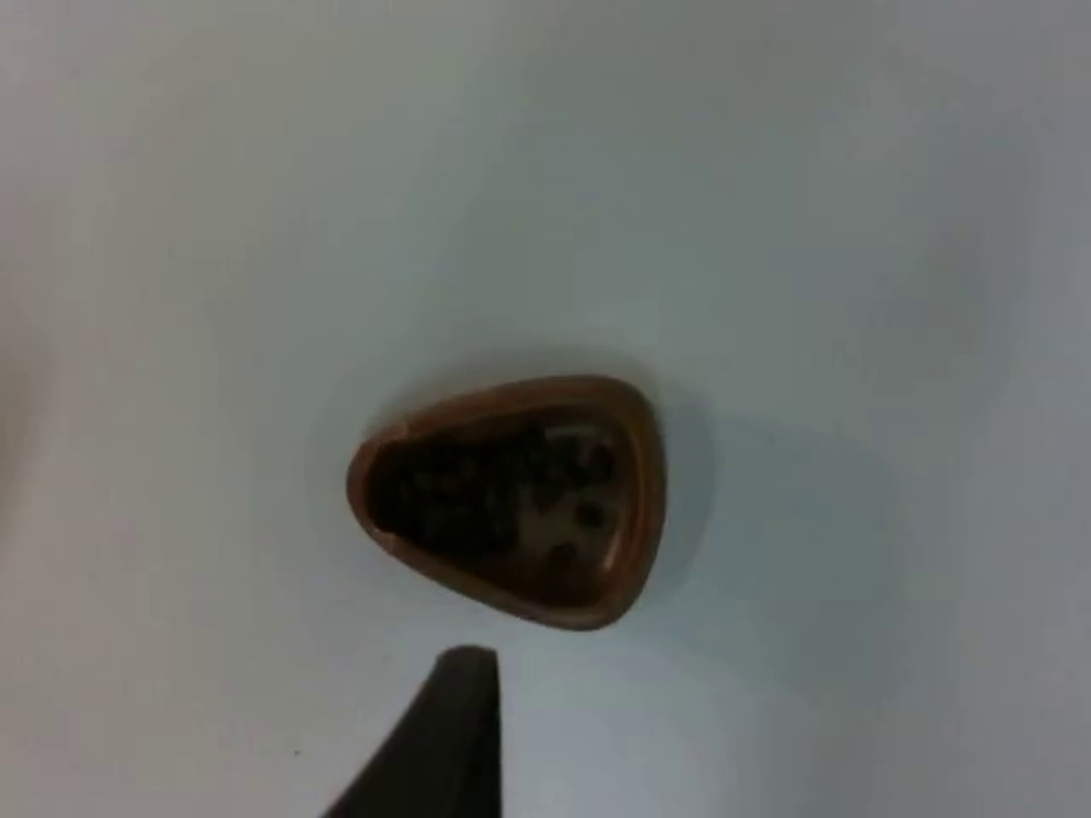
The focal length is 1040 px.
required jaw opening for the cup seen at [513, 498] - 9 cm
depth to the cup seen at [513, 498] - 32 cm
